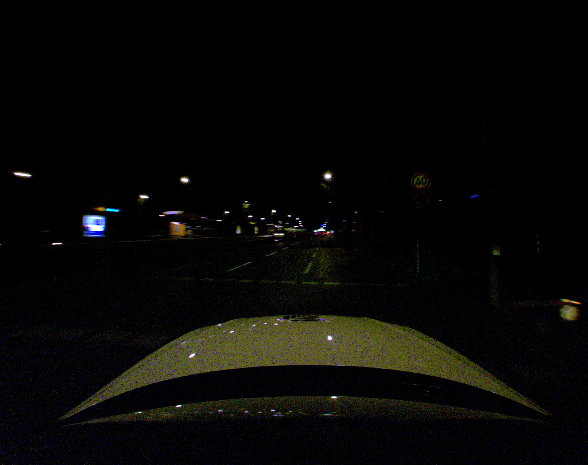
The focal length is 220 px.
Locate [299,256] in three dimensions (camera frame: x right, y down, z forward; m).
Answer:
(0.09, 1.66, 14.61)

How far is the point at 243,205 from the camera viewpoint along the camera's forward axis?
6624cm

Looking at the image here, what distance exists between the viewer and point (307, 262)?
11898 millimetres

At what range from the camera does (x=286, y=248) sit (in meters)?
22.3

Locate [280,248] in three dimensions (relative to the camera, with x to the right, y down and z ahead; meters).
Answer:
(-1.65, 1.67, 21.09)

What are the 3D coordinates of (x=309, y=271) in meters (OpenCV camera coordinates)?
(0.48, 1.59, 8.88)

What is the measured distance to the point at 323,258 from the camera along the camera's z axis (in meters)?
13.2

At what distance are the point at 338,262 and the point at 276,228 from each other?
162 feet

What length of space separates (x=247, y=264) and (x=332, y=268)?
418cm

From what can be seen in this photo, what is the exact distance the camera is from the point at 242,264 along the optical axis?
10.9m

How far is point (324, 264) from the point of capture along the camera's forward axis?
35.7 feet

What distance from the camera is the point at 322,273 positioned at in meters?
8.51

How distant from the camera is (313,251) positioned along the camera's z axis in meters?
18.3

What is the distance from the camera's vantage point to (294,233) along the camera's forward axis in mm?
74182
